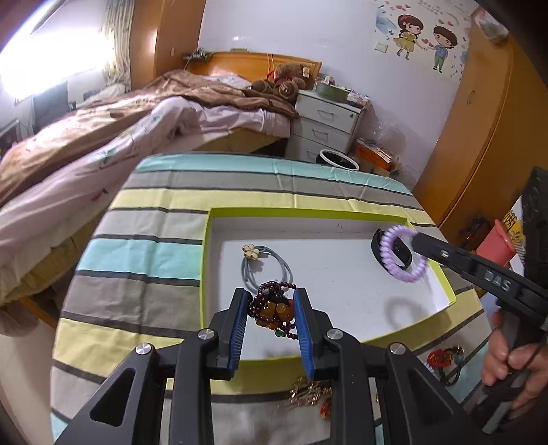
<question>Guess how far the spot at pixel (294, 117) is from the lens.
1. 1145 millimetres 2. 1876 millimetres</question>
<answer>1</answer>
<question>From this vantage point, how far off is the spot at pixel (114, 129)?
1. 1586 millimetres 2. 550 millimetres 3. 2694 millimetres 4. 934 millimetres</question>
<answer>2</answer>
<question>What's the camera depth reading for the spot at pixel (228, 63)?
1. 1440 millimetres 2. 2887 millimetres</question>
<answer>1</answer>
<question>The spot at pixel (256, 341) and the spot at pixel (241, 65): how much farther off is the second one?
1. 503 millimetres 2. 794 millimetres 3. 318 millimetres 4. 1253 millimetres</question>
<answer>4</answer>
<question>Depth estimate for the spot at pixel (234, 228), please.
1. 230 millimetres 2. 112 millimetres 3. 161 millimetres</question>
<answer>1</answer>
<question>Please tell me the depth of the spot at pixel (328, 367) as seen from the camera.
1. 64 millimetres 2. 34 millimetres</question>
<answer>1</answer>
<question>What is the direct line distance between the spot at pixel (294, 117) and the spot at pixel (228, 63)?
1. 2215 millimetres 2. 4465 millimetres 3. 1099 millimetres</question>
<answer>3</answer>
